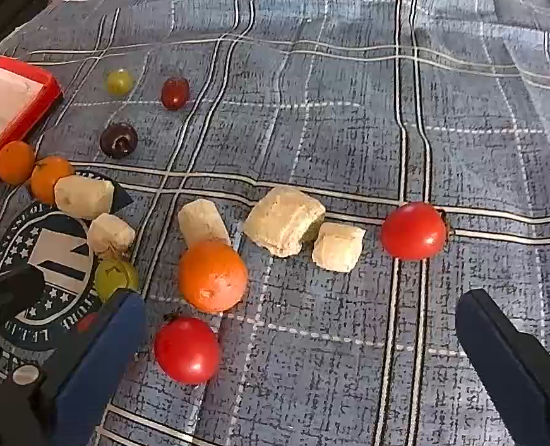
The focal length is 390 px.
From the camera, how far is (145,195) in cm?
25.2

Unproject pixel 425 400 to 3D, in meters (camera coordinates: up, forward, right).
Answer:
(-0.089, 0.167, 0.071)

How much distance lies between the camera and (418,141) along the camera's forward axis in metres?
0.24

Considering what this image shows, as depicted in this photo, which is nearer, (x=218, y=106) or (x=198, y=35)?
(x=218, y=106)

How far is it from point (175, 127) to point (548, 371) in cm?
27.0

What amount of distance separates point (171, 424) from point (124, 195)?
15.3 cm

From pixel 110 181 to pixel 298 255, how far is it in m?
0.15

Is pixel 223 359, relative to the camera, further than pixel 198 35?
No

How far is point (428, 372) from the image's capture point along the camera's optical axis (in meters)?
0.17

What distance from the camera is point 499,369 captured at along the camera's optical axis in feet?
0.26

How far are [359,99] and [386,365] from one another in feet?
0.61

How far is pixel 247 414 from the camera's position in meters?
0.17

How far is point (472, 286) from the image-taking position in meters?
0.19

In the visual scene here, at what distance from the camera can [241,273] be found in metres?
0.19

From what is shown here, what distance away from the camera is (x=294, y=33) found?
32.3 cm

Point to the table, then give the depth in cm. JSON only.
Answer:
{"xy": [511, 139], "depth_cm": 23.1}

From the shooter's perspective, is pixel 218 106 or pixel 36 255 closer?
pixel 36 255

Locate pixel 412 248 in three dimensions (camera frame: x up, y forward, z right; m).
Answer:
(-0.014, 0.191, 0.070)
